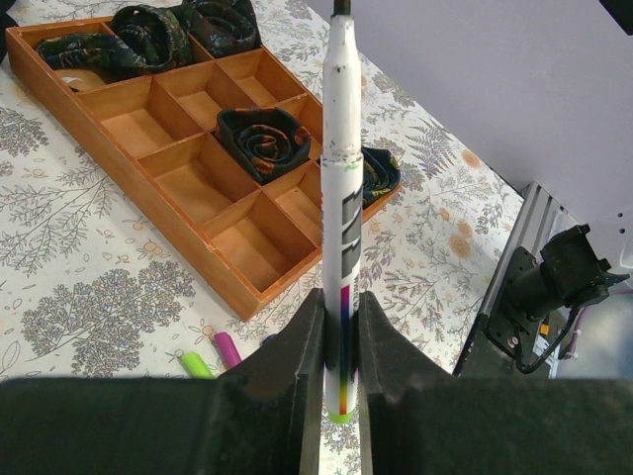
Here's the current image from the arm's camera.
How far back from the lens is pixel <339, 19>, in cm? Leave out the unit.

8

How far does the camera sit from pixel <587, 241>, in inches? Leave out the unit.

18

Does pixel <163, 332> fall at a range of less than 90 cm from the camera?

Yep

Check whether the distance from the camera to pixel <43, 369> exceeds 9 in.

Yep

